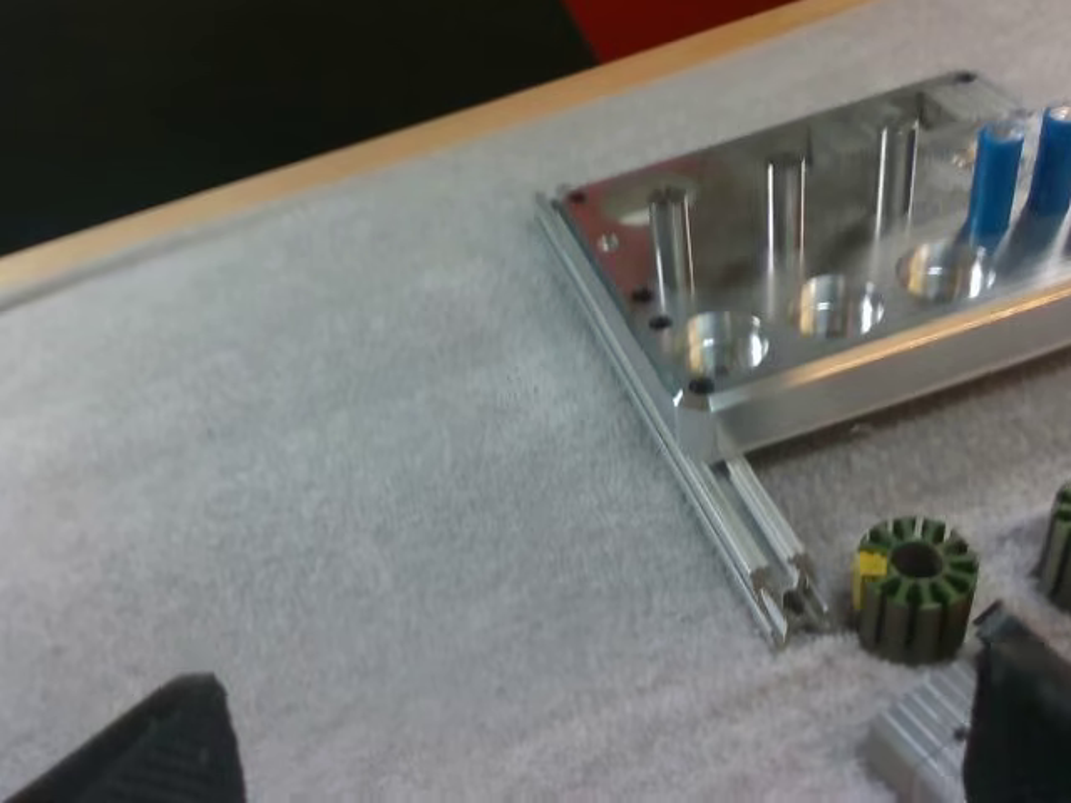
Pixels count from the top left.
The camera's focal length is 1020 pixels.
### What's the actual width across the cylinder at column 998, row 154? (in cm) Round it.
approximately 2 cm

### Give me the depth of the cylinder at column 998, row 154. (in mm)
approximately 417 mm

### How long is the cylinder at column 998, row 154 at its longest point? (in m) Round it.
approximately 0.05 m

